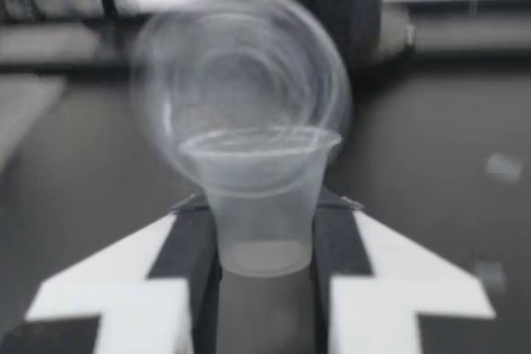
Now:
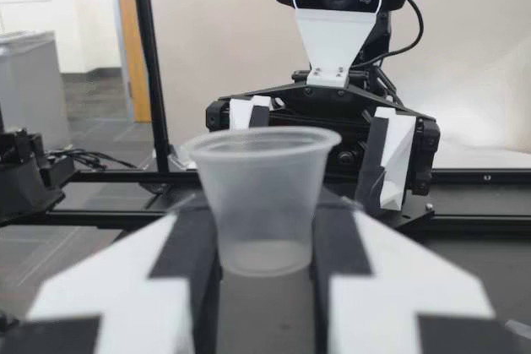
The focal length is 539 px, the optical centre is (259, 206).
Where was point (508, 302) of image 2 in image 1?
[492, 143]
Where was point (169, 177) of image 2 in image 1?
[119, 25]
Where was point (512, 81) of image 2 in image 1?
out of view
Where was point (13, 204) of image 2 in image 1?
out of view
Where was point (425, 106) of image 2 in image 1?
out of view
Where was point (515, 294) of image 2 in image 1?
[499, 134]
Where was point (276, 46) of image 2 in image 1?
out of view
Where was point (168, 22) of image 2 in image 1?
out of view
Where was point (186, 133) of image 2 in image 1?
out of view
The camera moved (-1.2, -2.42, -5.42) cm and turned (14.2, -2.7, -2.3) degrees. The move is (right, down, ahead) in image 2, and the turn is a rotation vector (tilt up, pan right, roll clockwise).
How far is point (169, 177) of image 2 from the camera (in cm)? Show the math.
Same point in image 1: (119, 25)
Lens distortion: small
Without the rotation = (119, 25) rotated by (-14.2, 2.7, 2.3) degrees = (156, 161)
Shift in y = 161 - 177 = -16 px
Pixels from centre = 161 - 206 = -45 px
Depth = (focal length * move down - pixels from centre * move ahead) / shift = (539 * (-2.42) - (-45) * (-5.42)) / (-16) = (-1304.38 - 243.9) / (-16) = -1548.28 / (-16) = 96.8 cm
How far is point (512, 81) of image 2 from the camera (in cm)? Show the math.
Same point in image 1: out of view, so can't triangulate
Depth ≈ 91.2 cm
